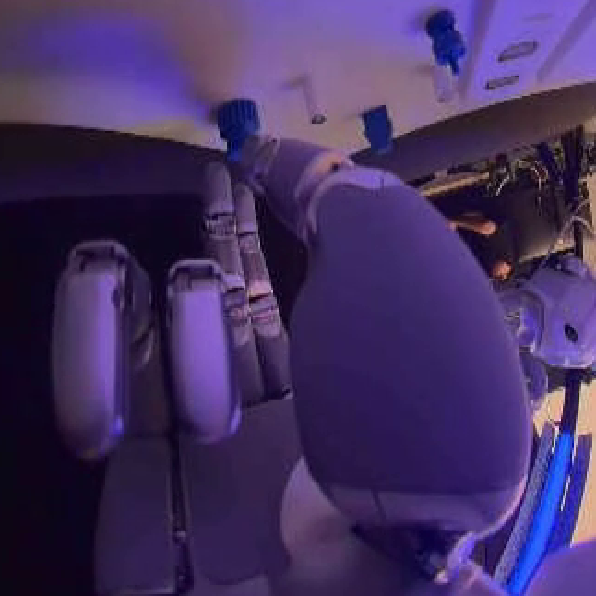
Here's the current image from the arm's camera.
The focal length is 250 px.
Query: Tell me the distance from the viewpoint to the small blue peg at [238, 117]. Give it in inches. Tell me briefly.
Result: Around 4.1 inches.
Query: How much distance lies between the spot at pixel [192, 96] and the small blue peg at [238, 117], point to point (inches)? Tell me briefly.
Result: Looks like 1.0 inches.
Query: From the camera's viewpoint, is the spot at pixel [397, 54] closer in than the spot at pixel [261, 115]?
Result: Yep
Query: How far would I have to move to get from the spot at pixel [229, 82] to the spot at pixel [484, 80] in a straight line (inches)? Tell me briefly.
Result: Approximately 5.9 inches.
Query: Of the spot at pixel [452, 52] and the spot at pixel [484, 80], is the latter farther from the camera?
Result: Yep
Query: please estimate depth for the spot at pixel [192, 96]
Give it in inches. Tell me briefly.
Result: 3.5 inches.
